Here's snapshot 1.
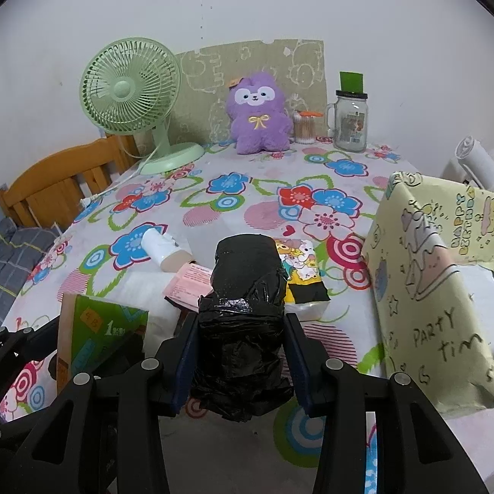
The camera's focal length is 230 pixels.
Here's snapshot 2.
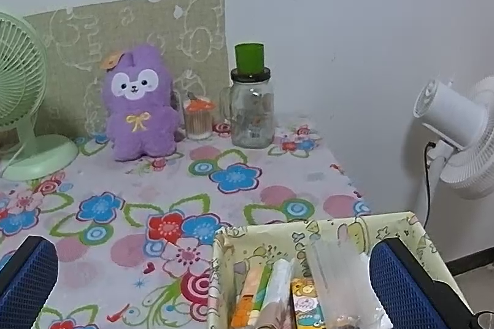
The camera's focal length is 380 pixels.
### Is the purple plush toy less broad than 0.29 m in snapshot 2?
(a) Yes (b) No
a

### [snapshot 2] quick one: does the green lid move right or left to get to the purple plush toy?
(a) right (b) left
b

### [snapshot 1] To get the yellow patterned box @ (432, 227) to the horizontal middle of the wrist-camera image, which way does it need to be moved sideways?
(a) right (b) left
b

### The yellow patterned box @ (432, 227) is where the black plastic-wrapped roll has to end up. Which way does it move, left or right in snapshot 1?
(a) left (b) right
b

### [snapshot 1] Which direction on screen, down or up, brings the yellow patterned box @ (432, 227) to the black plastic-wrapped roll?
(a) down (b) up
a

